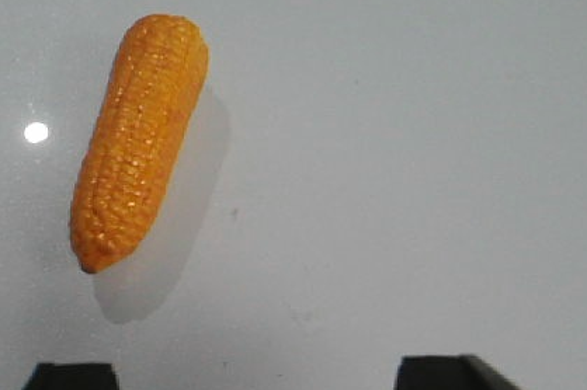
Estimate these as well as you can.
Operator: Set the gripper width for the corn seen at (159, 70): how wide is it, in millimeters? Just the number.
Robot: 39
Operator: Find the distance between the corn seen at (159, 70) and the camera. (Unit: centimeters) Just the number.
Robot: 32.1
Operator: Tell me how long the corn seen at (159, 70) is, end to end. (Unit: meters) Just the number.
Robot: 0.129
